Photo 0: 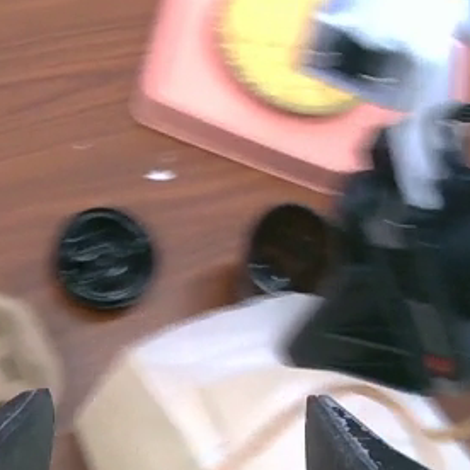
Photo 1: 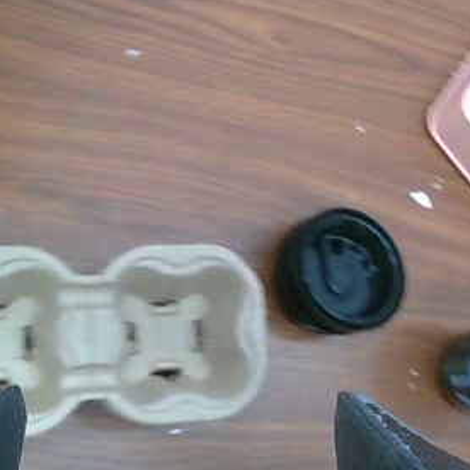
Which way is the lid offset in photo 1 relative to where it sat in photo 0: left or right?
right
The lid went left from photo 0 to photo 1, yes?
no
